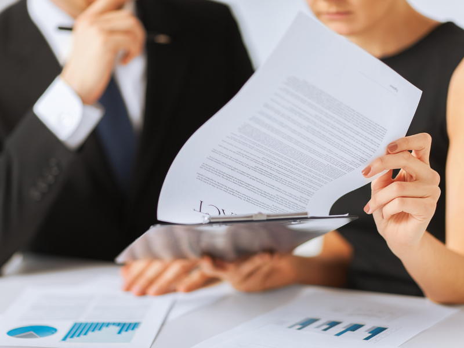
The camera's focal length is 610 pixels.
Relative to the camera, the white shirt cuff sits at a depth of 0.878 meters.
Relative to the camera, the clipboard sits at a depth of 0.662 meters.
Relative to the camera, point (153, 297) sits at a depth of 0.799 meters.
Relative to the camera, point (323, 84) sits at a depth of 0.564 meters.
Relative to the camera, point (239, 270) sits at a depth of 0.785 meters.
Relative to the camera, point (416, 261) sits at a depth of 0.673 meters.
